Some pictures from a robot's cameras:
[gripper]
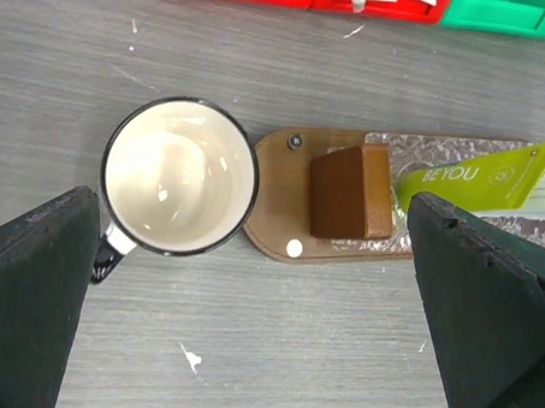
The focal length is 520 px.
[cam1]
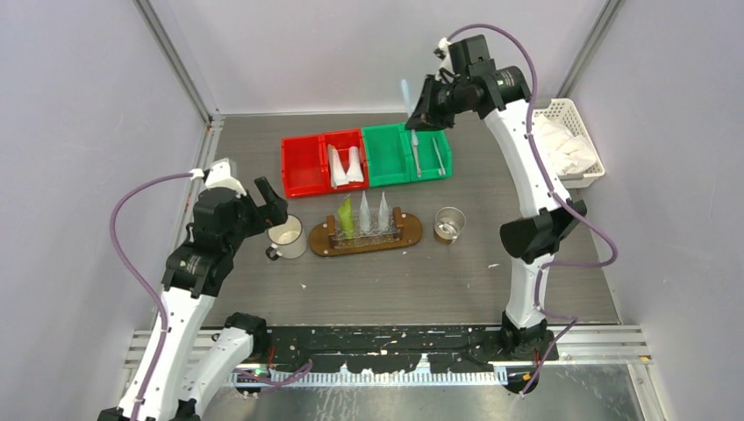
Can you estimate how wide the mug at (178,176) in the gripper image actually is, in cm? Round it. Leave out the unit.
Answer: 9
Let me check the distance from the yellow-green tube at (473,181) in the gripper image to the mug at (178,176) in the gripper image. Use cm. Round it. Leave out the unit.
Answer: 17
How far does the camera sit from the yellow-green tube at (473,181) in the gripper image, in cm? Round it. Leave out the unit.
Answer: 28
